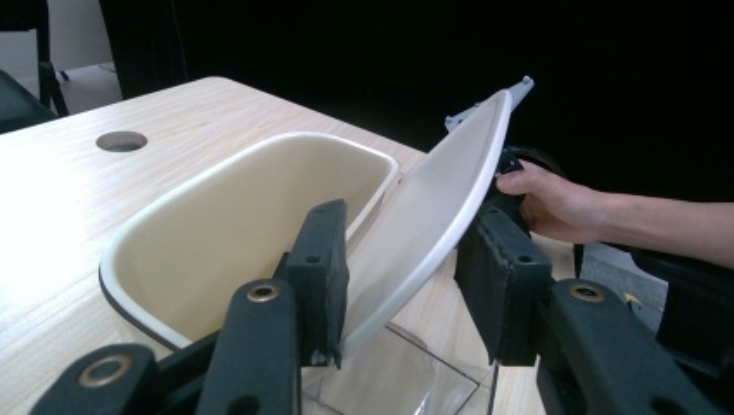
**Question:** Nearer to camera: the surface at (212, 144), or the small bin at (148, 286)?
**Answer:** the small bin at (148, 286)

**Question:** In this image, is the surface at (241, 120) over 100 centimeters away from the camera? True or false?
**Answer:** false

